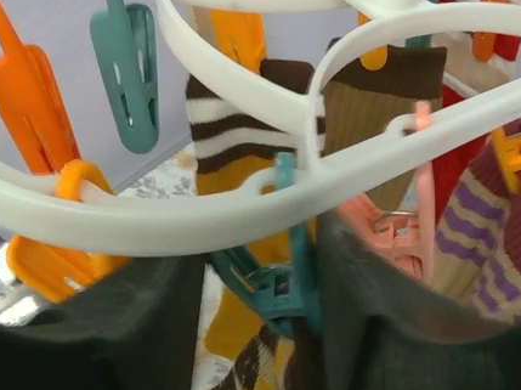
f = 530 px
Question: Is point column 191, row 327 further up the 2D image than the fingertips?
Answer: no

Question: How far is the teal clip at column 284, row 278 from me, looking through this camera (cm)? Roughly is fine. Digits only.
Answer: 14

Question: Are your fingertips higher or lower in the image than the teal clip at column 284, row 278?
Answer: higher

